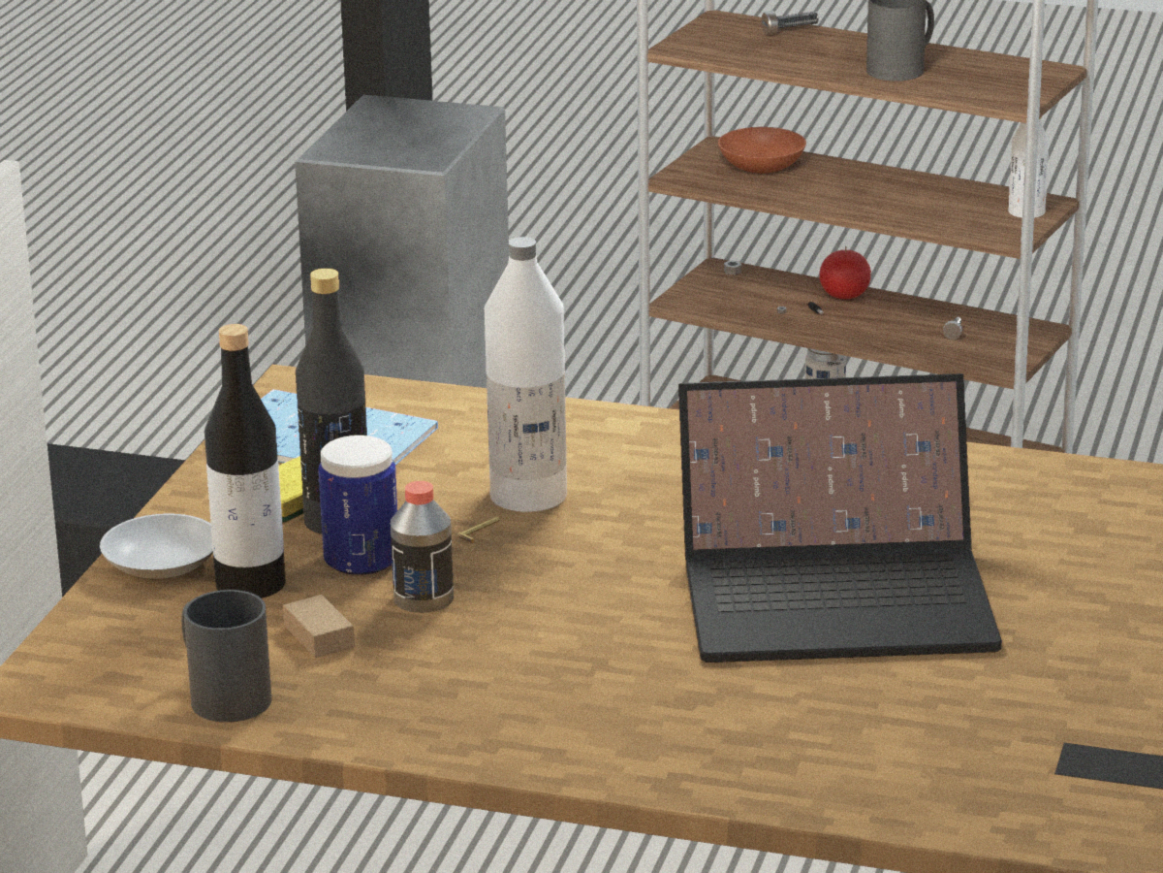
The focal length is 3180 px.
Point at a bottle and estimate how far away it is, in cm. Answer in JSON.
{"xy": [525, 386], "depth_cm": 352.4}
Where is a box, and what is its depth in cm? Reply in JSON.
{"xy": [318, 626], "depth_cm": 331.0}
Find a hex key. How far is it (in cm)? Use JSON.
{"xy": [476, 529], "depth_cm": 355.0}
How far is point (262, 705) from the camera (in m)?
3.202
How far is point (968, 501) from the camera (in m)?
3.476
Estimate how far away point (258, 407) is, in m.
3.346
